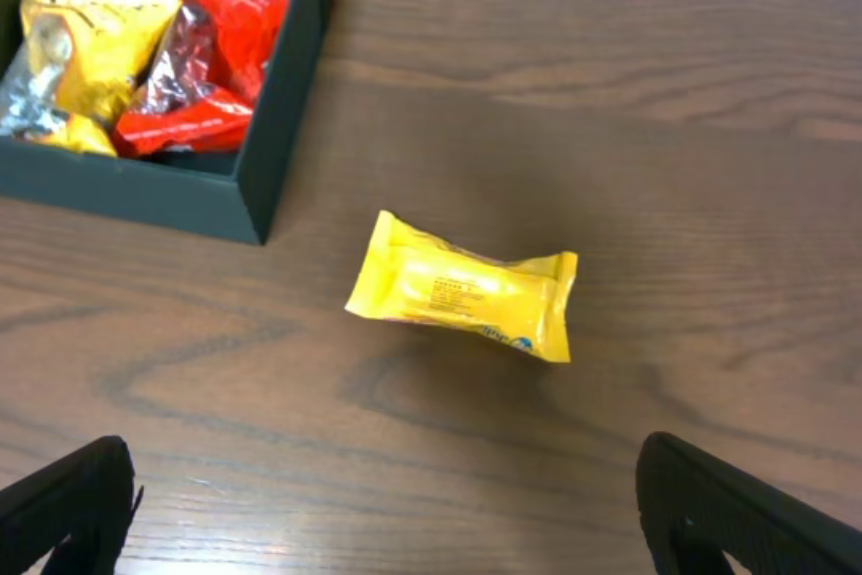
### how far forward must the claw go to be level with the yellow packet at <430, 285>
200 millimeters

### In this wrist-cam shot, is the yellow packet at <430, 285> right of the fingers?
yes

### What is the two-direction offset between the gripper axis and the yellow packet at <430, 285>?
29 millimeters to the right / 52 millimeters down

